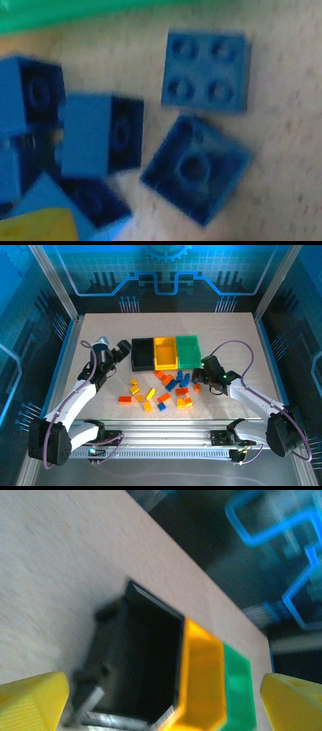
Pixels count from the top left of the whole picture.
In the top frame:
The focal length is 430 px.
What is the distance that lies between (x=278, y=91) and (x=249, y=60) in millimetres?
18

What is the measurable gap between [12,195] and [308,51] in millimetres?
130

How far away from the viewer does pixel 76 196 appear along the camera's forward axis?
18.4cm

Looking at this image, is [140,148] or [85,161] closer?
[85,161]

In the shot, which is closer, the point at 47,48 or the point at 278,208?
the point at 278,208

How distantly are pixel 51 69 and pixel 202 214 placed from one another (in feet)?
0.316

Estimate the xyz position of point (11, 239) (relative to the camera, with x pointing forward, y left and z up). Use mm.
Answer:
(83, 25, -20)

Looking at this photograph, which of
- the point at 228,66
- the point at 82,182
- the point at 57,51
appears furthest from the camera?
the point at 57,51

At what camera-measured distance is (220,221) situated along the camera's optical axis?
0.608 ft

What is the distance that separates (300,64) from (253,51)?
21 millimetres

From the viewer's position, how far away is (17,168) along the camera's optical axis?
0.601 ft

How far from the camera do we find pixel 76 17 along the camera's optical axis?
0.181m

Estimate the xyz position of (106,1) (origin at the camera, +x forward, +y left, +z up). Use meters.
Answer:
(0.170, 0.021, 0.046)

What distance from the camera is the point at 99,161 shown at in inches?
6.72

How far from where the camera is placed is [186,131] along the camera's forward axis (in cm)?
17.5

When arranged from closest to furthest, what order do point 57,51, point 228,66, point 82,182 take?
1. point 228,66
2. point 82,182
3. point 57,51

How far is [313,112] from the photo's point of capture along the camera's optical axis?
0.172 metres

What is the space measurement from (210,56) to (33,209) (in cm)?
8.9

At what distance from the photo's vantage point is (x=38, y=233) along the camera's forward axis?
3.31 inches

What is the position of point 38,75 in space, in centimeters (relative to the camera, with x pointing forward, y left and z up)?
(19.9, 5.2, 2.0)

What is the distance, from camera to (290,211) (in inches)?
6.90

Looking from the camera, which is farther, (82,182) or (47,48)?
(47,48)
